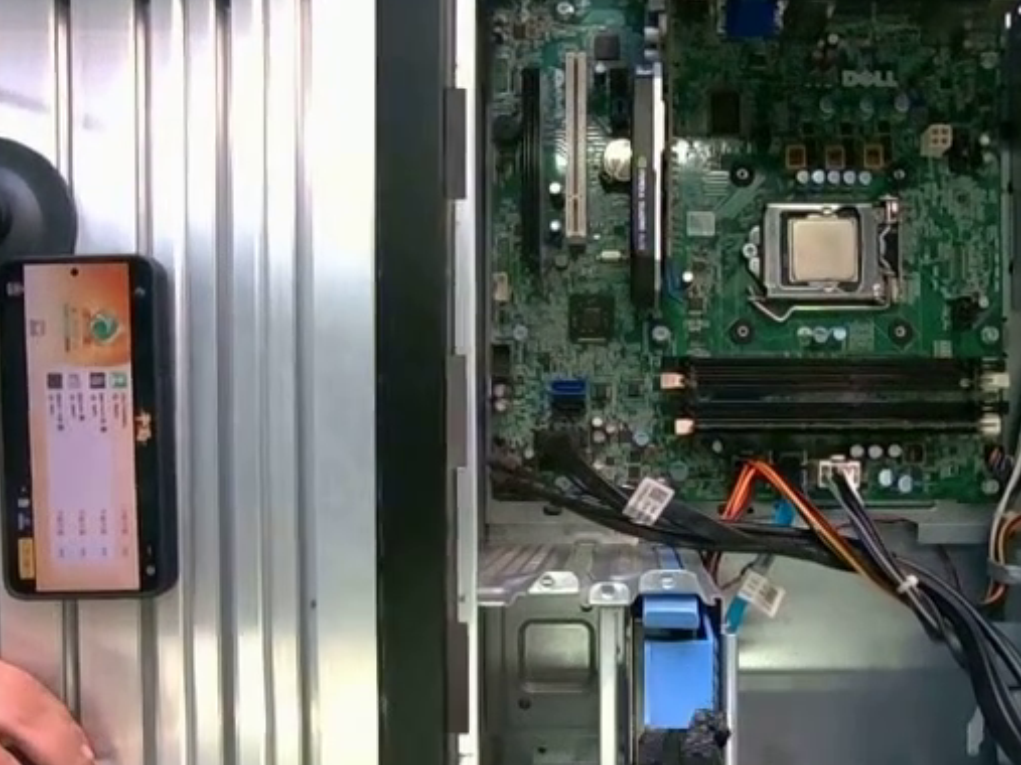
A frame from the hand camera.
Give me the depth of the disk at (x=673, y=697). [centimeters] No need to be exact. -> 24
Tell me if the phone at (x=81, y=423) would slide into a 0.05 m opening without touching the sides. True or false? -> false
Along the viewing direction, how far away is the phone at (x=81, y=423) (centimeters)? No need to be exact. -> 38
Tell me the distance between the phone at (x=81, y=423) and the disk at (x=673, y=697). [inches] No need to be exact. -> 13
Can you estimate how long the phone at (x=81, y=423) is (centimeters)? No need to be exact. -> 17
